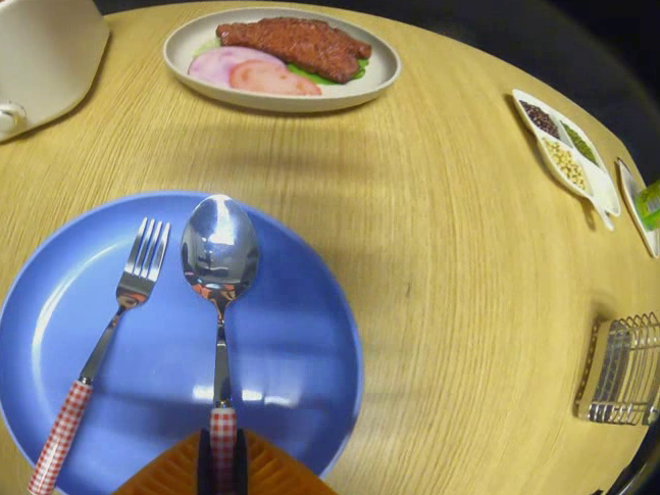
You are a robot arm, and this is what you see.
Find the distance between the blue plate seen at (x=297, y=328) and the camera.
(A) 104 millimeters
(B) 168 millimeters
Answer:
(B)
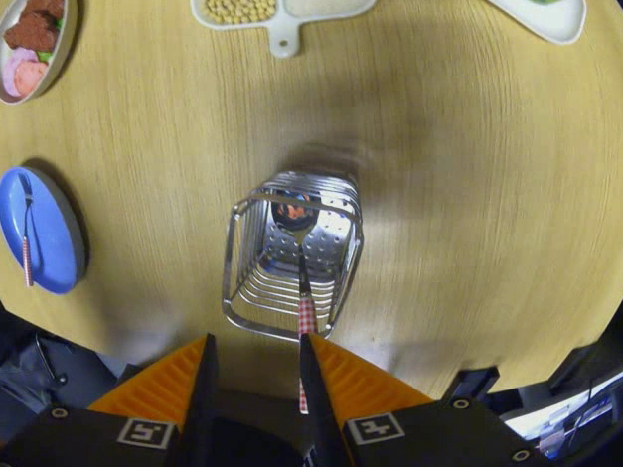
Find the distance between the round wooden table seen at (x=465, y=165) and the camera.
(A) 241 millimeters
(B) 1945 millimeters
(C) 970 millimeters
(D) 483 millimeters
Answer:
(A)
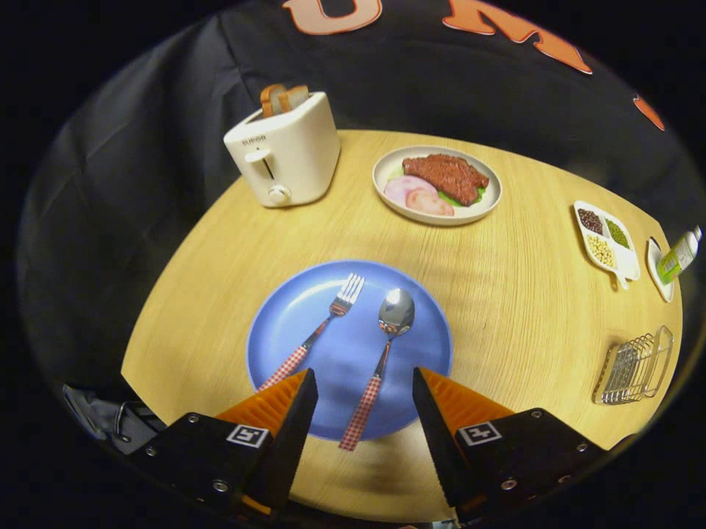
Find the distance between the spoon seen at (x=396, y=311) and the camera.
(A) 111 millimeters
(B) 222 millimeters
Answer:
(B)
